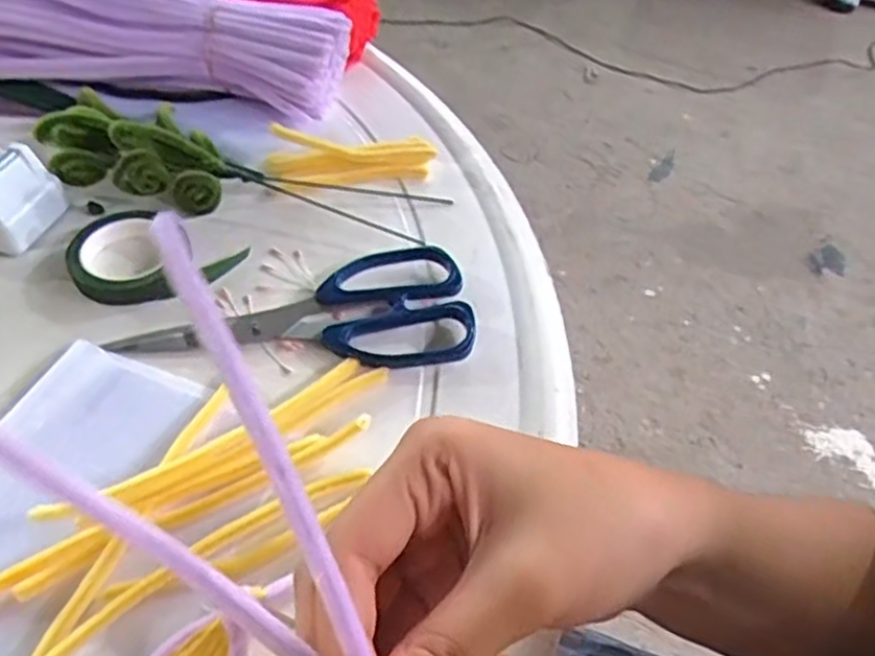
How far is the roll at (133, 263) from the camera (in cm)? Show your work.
Opposite edges: (69, 274), (249, 248)
Physical size across the view: about 9.5 cm
Apparent size = sqrt((249 - 69)^2 + (274 - 248)^2) = 182 px
Focal length: about 730 px
Depth = focal length * physical size / apparent size = 730 * 9.5 / 182 = 38.1 cm
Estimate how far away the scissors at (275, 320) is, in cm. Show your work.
Opposite edges: (101, 346), (470, 306)
Physical size across the view: about 18.6 cm
Apparent size = sqrt((470 - 101)^2 + (346 - 306)^2) = 371 px
Depth = focal length * physical size / apparent size = 730 * 18.6 / 371 = 36.6 cm
